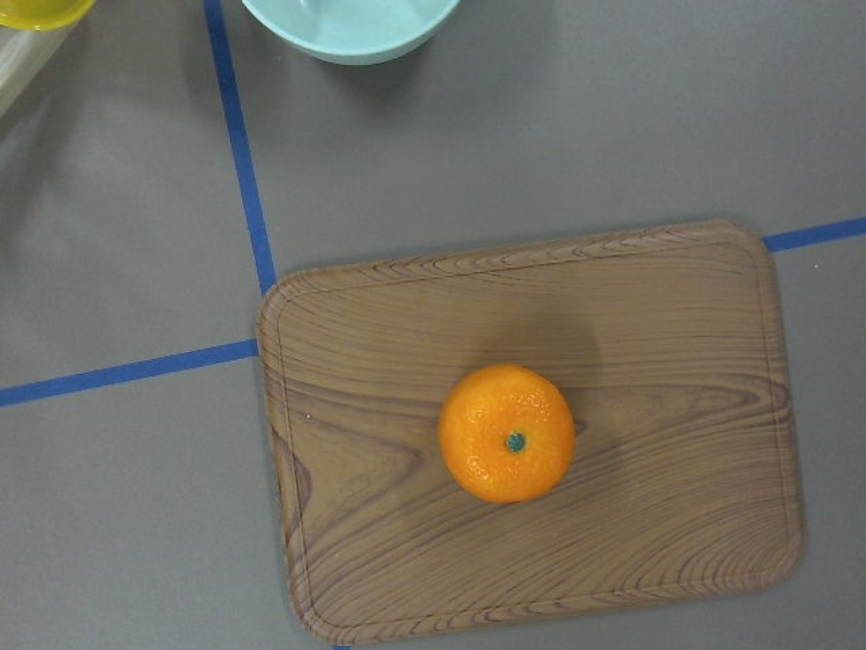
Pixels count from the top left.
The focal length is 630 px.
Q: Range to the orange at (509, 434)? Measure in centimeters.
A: The camera is separated from the orange at (509, 434) by 30.6 centimeters.
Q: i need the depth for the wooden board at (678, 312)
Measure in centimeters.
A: Measured from the camera, the wooden board at (678, 312) is 36.1 centimeters away.
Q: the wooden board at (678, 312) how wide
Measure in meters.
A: Measured across, the wooden board at (678, 312) comes to 0.212 meters.
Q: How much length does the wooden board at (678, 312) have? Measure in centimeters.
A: The longest visible dimension of the wooden board at (678, 312) is 29.7 centimeters.
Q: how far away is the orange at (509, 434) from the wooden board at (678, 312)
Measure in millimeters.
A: The wooden board at (678, 312) and the orange at (509, 434) are 132 millimeters apart.
